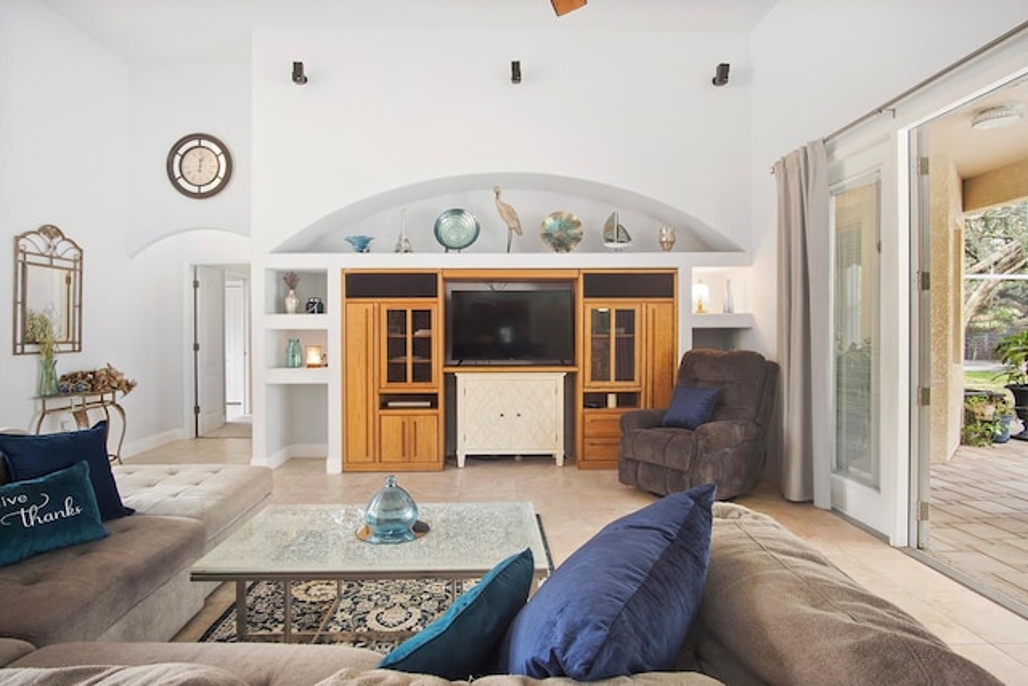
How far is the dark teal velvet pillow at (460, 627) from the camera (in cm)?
103.6
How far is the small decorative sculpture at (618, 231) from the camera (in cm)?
534.4
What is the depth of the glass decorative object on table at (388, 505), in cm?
228.7
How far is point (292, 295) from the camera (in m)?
5.355
